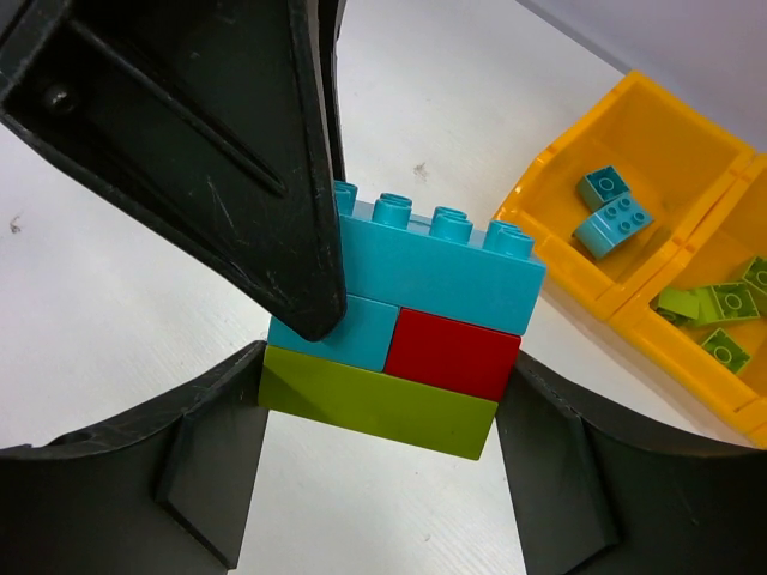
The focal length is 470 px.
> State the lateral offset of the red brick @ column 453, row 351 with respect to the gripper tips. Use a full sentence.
The horizontal offset in the image from the tool tip to the red brick @ column 453, row 351 is 0.8 inches right.
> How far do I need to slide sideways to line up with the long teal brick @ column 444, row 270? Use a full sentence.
The arm's lateral step to align the jaws with the long teal brick @ column 444, row 270 is 0.6 inches right.
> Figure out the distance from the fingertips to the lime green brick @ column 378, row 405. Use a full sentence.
Right now, the lime green brick @ column 378, row 405 is 1.0 inches from the gripper tips.
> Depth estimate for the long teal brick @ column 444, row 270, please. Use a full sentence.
The image puts the long teal brick @ column 444, row 270 at a depth of 4.6 inches.
